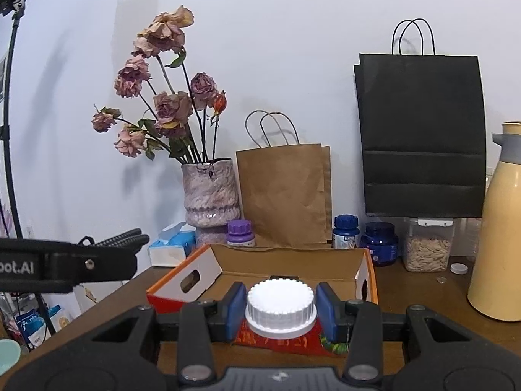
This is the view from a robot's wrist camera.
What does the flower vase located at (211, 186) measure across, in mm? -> 124 mm
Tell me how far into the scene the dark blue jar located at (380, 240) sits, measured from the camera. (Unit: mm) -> 592 mm
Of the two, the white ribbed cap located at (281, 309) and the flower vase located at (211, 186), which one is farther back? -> The flower vase
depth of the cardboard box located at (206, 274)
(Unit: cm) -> 54.7 cm
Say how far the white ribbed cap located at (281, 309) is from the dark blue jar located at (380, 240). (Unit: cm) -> 51.4 cm
